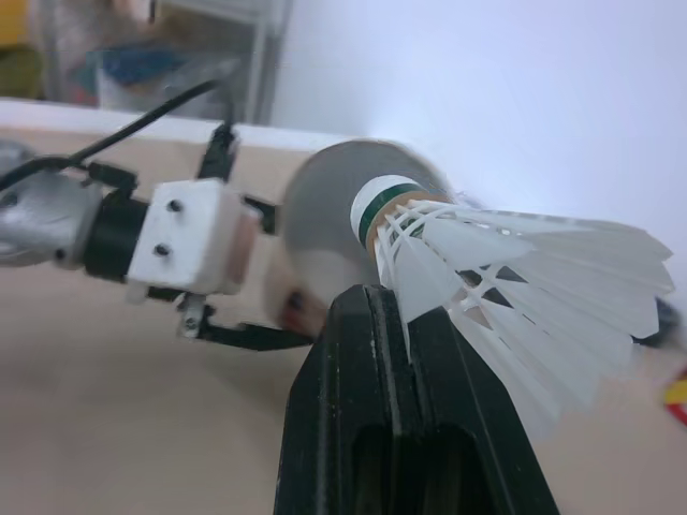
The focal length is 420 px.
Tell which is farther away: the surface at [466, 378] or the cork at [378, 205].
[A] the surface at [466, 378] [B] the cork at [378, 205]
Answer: [B]
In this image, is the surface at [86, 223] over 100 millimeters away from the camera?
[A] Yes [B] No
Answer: [A]
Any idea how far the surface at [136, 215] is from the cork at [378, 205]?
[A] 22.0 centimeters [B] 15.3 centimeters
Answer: [B]
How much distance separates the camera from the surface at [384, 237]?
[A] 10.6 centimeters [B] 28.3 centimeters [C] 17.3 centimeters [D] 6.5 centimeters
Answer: [A]
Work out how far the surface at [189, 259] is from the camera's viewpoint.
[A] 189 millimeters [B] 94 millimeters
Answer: [A]
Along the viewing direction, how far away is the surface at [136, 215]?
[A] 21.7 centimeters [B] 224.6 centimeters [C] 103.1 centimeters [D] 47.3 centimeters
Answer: [A]
